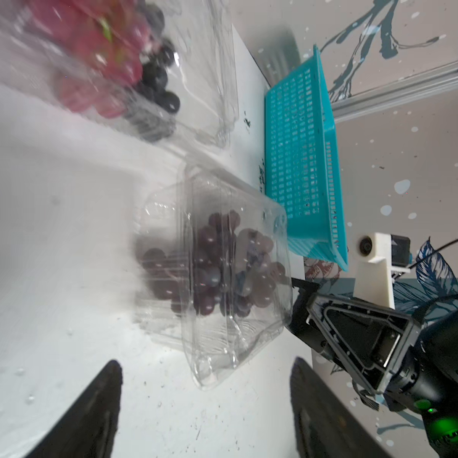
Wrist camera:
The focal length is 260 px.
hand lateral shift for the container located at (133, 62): 1.5 in left
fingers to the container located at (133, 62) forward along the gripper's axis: 3.7 in
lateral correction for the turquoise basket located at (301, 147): right
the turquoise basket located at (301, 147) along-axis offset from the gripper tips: 14.5 in
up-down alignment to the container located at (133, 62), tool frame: 3.8 in up
